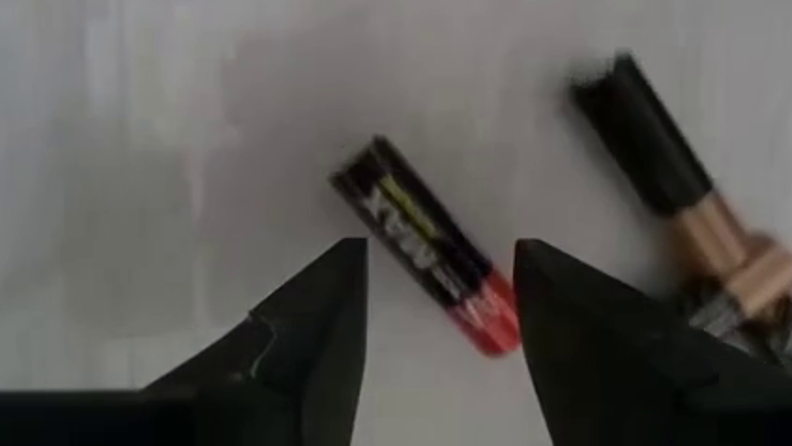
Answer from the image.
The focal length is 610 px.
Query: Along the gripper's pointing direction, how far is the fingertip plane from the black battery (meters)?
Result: 0.006
